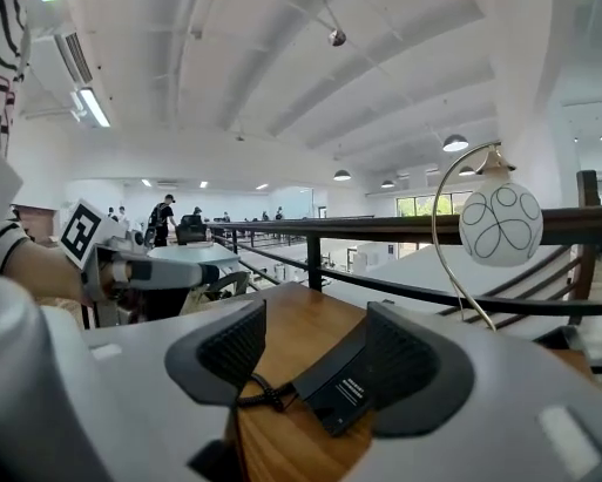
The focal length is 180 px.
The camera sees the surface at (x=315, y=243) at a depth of 87 centimetres.
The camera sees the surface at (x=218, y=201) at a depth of 505 centimetres.
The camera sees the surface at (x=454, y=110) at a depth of 260 centimetres.
